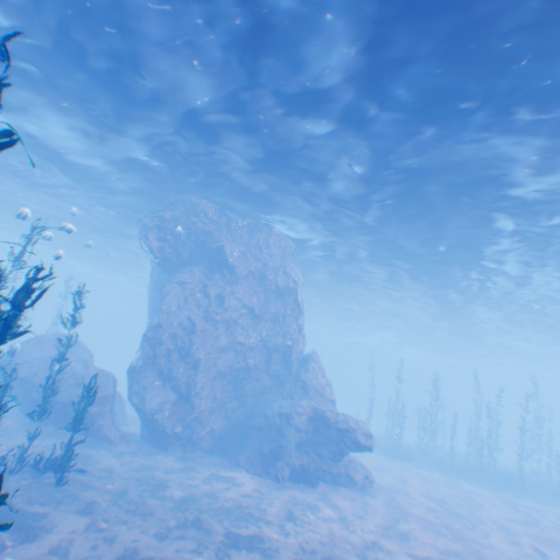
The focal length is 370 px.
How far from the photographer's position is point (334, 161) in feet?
49.4

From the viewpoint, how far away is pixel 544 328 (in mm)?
33122

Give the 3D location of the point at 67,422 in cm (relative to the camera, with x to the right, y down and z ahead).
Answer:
(-921, 609, 1704)

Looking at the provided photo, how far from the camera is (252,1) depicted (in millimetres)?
8950

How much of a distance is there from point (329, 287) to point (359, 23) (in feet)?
89.4

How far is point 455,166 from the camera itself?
13.6 m

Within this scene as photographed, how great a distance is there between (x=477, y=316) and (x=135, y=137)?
104ft

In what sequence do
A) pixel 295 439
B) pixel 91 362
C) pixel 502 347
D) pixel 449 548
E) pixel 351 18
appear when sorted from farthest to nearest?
1. pixel 502 347
2. pixel 91 362
3. pixel 295 439
4. pixel 449 548
5. pixel 351 18

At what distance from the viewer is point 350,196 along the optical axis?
17.6 meters

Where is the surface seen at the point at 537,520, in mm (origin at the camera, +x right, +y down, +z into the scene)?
(12633, 11692, 19088)

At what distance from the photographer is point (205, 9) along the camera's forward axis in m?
9.46

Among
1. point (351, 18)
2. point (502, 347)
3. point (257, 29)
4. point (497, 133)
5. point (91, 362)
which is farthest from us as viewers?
point (502, 347)

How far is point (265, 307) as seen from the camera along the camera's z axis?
70.3 ft

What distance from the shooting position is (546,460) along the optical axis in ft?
215

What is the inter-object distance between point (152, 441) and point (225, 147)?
1376 cm

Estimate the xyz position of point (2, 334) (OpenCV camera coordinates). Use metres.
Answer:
(-4.77, 0.90, 6.66)

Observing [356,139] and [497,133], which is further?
[356,139]

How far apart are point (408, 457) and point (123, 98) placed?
1277 inches

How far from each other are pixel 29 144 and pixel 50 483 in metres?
16.7

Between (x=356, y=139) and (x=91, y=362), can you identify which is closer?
(x=356, y=139)

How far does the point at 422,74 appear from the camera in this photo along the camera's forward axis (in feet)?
32.7

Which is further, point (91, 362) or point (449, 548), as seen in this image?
point (91, 362)

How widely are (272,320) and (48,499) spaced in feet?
42.2
